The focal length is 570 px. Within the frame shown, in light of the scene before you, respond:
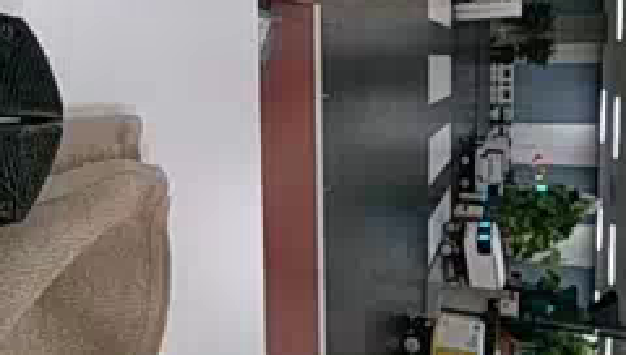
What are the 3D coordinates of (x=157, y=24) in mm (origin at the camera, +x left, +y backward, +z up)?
(91, -316, 89)

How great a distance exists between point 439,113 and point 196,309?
7.029 meters

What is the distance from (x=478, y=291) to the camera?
6.590 m

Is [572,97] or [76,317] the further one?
[572,97]

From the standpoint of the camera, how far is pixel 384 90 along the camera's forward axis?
14.844 ft

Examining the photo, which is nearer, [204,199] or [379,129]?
[204,199]

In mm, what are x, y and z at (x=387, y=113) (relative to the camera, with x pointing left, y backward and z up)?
(-586, -4620, 524)

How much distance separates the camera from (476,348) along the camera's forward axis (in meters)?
5.187

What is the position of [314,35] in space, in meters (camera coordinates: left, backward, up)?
(-0.003, -2.966, 0.758)

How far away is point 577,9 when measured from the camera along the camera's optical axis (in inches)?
520.01

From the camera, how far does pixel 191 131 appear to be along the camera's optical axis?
35.8 cm

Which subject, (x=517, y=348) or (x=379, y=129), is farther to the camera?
(x=517, y=348)

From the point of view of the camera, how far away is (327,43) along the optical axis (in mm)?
3182

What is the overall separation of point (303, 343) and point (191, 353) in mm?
2804

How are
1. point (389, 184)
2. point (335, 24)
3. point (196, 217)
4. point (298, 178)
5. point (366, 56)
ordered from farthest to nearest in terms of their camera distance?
point (389, 184) → point (366, 56) → point (335, 24) → point (298, 178) → point (196, 217)

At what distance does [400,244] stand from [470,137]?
20.226ft

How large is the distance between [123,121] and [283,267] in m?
2.520

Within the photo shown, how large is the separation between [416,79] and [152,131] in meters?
5.634

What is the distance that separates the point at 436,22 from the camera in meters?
6.852

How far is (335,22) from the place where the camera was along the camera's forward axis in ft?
10.800

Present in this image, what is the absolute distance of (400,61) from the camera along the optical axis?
16.516 ft

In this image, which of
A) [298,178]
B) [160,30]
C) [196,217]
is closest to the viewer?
[160,30]

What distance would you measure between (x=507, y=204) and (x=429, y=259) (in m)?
3.080
